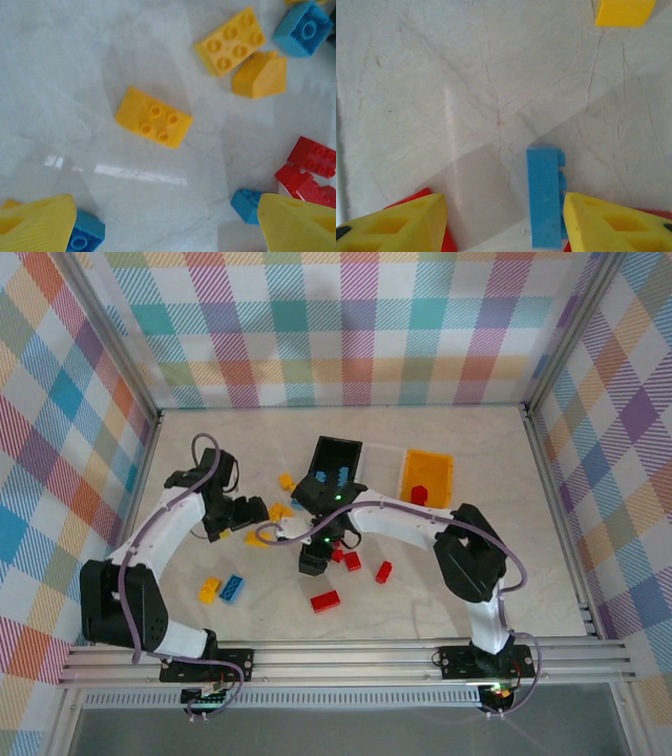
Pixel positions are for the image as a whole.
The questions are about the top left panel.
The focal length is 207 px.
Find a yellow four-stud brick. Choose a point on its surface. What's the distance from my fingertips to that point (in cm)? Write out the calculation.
Where the fingertips would meet: pixel (166, 204), depth ≈ 9.3 cm
Yellow four-stud brick: pixel (153, 118), depth ≈ 16.3 cm
Ahead = object depth − fingertip depth = 16.3 − 9.3 = 7.0 cm
Right of the fingertips ≈ -1.0 cm
Down from the fingertips ≈ -4.2 cm
Total distance = √(ahead² + right² + down²) = √(7.0² + (-1.0)² + (-4.2)²) = 8.2 cm
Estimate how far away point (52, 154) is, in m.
0.17
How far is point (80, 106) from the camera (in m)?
0.17
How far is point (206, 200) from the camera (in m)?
0.22
